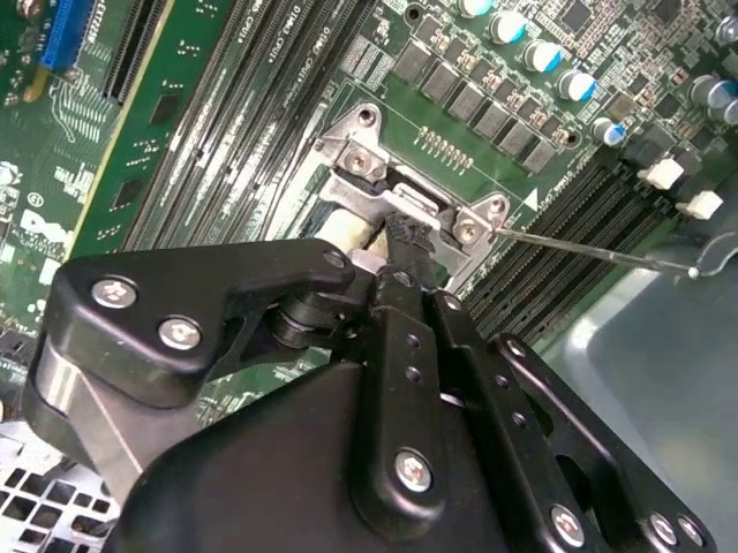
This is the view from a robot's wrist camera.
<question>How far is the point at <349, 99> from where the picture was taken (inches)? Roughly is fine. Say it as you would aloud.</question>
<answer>six inches</answer>
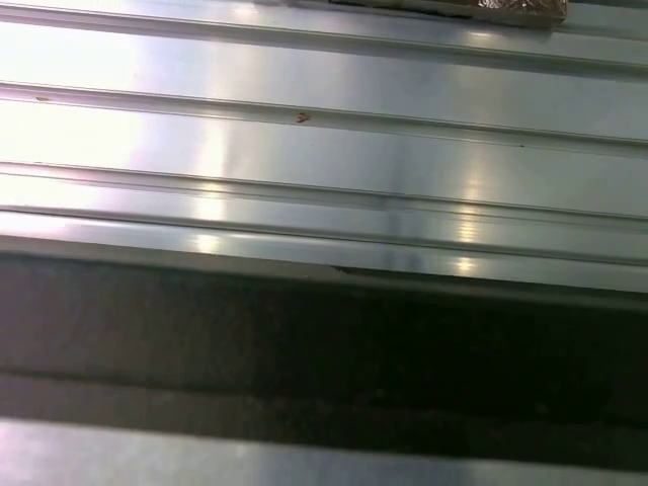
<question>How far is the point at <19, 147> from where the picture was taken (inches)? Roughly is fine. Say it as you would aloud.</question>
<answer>eight inches</answer>
